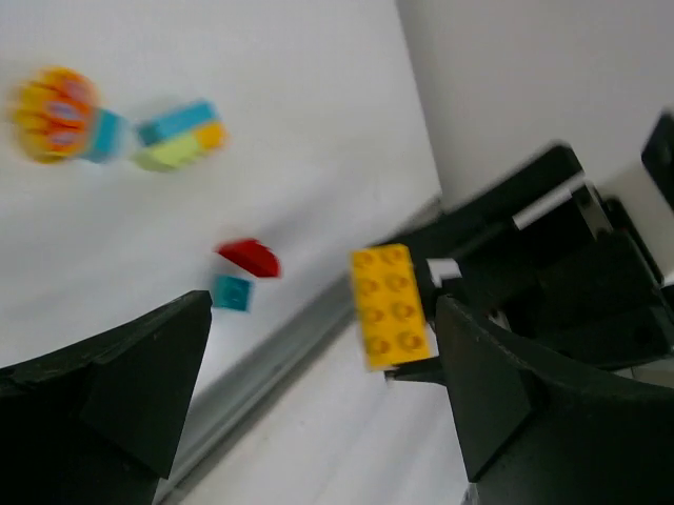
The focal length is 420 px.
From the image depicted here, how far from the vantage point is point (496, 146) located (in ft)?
2.53

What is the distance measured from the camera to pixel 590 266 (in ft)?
0.68

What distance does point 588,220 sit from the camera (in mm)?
215

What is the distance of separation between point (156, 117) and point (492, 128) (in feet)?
1.99

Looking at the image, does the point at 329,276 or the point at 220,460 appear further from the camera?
the point at 329,276

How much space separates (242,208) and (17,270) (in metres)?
0.20

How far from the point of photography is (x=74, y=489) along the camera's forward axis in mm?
77

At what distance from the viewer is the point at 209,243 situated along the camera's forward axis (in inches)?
15.72

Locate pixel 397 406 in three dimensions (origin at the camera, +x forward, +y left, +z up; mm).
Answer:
(650, -95, -237)

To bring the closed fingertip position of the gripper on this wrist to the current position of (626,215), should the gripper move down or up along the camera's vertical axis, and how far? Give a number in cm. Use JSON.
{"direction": "up", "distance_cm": 3.8}

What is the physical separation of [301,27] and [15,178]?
38.3 cm

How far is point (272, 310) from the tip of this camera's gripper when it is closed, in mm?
318

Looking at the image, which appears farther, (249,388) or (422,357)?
(249,388)

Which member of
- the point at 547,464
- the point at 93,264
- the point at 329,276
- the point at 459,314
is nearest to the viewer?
the point at 547,464

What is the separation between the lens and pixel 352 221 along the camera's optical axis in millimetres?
584

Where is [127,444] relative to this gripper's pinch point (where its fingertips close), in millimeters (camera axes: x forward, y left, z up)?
(-56, 41, -26)

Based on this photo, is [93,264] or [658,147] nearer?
[658,147]

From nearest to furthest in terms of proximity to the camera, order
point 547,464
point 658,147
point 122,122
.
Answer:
point 547,464, point 658,147, point 122,122

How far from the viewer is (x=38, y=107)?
0.27 m

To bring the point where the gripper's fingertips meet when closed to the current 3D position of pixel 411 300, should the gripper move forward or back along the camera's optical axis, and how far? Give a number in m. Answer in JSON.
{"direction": "forward", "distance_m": 0.068}

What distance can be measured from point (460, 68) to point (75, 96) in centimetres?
65.7

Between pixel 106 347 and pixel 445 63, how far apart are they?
0.81 m

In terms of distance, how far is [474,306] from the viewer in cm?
26.5

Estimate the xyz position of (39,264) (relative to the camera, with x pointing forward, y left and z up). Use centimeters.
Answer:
(28.9, 21.0, -0.6)

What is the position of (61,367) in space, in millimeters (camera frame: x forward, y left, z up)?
(77, 52, -21)

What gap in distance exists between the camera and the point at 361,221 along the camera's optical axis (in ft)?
1.98

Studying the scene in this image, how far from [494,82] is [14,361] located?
768mm
